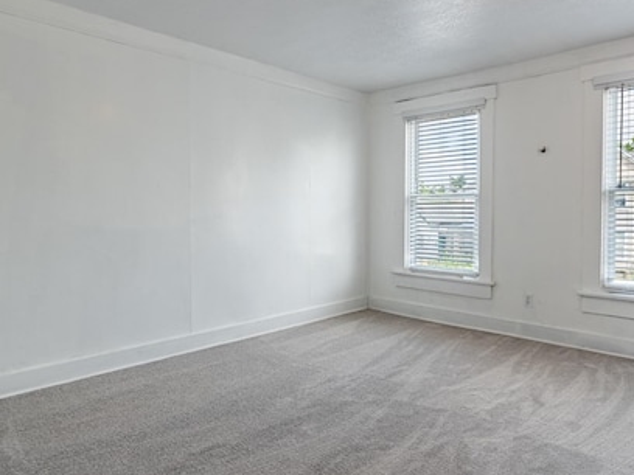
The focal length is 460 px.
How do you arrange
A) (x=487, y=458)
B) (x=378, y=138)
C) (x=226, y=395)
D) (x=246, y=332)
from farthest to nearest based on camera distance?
1. (x=378, y=138)
2. (x=246, y=332)
3. (x=226, y=395)
4. (x=487, y=458)

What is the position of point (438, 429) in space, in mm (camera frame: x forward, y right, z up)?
(2478, 680, -1049)

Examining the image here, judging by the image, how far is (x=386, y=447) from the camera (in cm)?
233

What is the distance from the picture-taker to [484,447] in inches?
88.9

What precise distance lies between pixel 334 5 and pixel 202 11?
0.94 meters

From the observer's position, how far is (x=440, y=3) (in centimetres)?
292

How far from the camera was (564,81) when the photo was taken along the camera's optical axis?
373 cm

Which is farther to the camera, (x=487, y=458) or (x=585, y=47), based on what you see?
(x=585, y=47)

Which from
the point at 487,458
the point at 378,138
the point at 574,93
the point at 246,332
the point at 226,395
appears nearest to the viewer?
the point at 487,458

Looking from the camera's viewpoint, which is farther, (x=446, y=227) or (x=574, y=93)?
(x=446, y=227)

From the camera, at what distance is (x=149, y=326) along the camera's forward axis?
384cm

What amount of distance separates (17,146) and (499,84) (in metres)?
3.91

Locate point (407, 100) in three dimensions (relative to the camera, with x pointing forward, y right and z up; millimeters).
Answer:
(4968, 1035, 1544)

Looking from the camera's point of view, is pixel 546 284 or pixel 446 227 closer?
pixel 546 284

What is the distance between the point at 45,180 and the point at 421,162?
136 inches

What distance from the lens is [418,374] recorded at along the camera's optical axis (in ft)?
10.8

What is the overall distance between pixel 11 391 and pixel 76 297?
2.20ft

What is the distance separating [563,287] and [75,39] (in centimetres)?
430

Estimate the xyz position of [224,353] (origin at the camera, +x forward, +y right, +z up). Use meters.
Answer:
(4.00, -0.75, -0.96)

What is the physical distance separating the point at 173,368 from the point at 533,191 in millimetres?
3397

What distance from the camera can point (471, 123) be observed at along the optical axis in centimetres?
449

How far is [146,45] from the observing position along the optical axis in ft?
12.1

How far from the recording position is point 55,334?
11.2 ft
